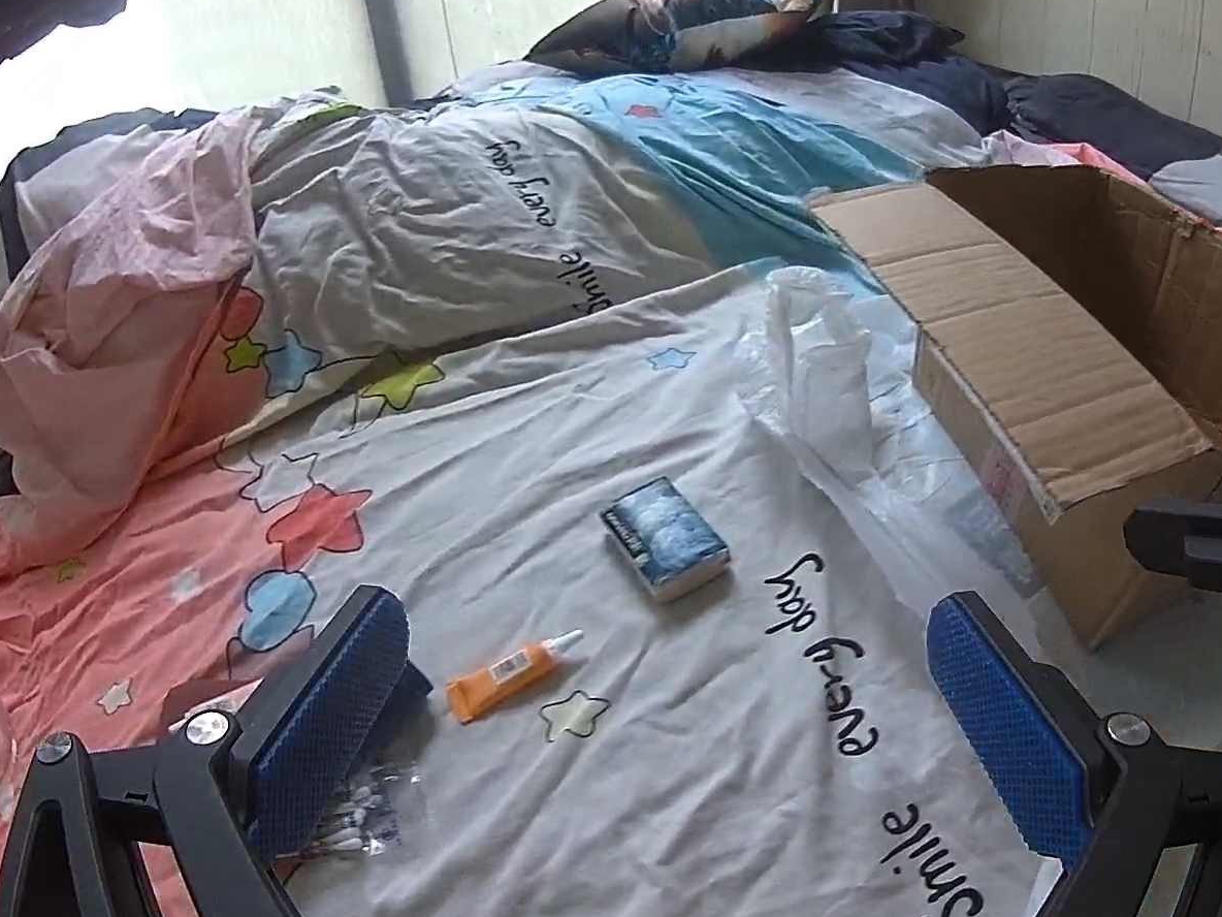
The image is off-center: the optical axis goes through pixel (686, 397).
Q1. What translation vector, in centimetres, points from the camera to the blue tissue pack? Axes: x right, y down, z forward.
A1. 0.0, 6.4, 32.6

Q2. What is the 3D position of the orange glue tube relative to the camera, given as x, y, z in centimetres with axes x right, y down, z forward?
A2. -7.8, 12.6, 28.4

